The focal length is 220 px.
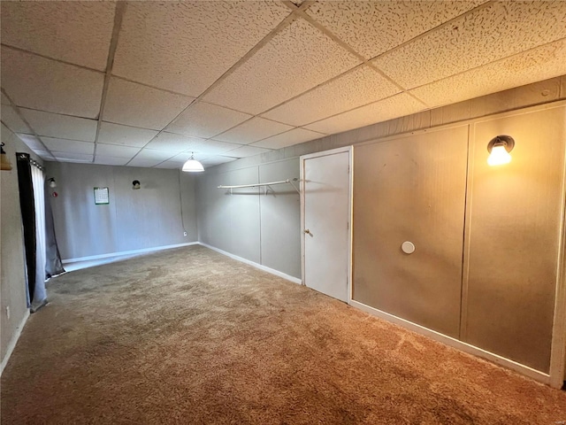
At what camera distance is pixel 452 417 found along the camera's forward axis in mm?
1467

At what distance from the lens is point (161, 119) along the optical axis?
237cm

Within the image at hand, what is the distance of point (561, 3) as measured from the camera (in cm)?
97

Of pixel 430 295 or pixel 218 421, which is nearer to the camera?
pixel 218 421

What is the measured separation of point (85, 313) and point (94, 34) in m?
3.27

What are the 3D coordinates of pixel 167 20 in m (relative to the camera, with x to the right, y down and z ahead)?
(-0.55, -0.91, 1.04)

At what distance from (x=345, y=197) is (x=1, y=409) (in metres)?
3.54

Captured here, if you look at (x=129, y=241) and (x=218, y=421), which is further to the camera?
(x=129, y=241)

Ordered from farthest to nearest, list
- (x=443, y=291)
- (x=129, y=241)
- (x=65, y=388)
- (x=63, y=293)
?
(x=129, y=241) > (x=63, y=293) > (x=443, y=291) > (x=65, y=388)

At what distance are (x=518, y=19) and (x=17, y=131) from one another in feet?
15.3

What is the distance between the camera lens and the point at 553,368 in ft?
5.52

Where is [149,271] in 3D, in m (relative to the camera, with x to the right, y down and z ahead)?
(-2.77, 1.23, 4.55)

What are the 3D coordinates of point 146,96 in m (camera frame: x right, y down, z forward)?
(-1.14, -0.97, 1.83)

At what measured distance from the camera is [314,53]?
1313 mm

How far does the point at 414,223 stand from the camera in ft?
7.78

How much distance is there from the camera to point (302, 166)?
3541 mm

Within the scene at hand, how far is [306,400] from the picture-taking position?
1596 millimetres

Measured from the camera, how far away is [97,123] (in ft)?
8.12

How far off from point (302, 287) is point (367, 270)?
1.22 metres

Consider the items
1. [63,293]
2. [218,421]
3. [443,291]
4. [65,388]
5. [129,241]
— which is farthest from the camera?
[129,241]

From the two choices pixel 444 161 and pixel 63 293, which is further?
pixel 63 293

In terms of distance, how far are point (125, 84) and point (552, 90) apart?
10.4ft

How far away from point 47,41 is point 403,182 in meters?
2.94
